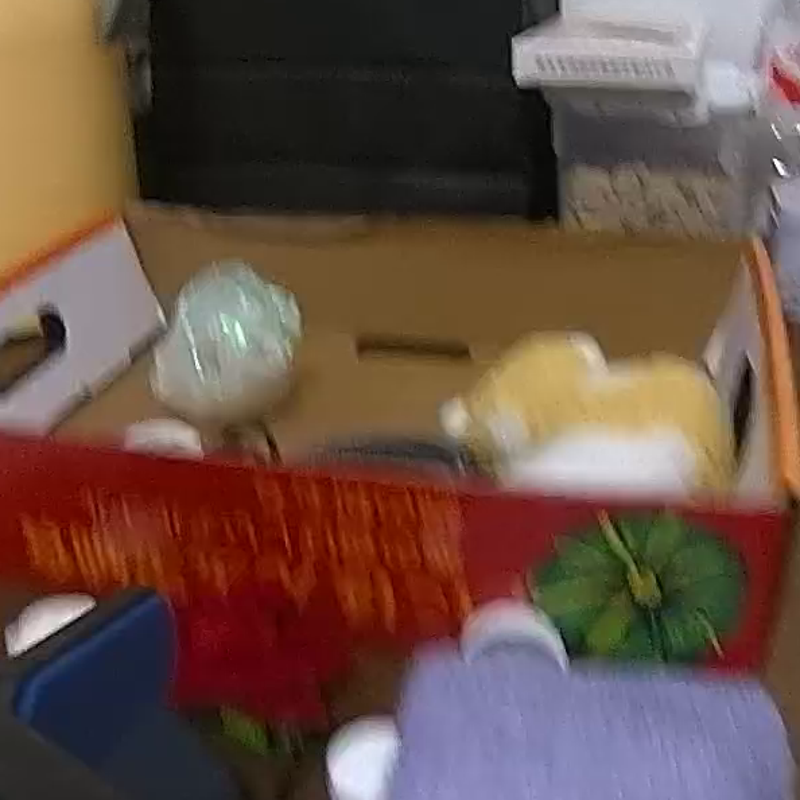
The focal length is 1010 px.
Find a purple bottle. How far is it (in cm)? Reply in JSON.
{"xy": [585, 762], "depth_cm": 22.3}
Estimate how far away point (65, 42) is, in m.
0.492
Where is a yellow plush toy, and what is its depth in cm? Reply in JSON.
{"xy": [597, 397], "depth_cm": 33.9}
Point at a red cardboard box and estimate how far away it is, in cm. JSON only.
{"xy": [368, 534], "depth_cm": 27.5}
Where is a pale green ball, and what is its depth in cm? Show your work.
Location: (232, 340)
Endpoints: (166, 322), (295, 376)
Size in pixels = sqrt((295 - 166)**2 + (376 - 322)**2) = 140 px
True size ~ 6.1 cm
Distance from the camera = focal length * true size / size in pixels = 1010 * 6.1 / 140 = 44.0 cm
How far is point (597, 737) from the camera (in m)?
0.231
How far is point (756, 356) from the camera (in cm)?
36.7
